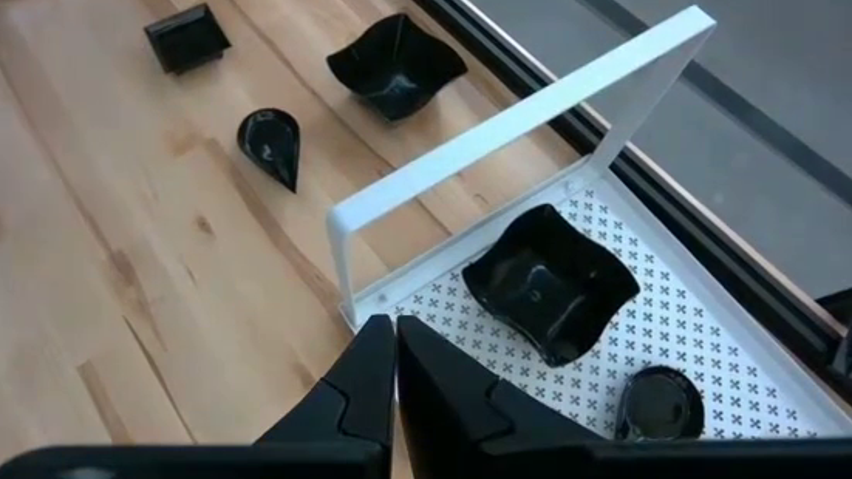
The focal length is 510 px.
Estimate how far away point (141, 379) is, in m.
0.345
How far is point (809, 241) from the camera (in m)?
1.284
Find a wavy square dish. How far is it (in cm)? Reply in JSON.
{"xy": [548, 283], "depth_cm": 35.4}
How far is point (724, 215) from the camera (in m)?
1.316
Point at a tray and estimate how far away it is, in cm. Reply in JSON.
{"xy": [529, 105], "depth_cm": 23.4}
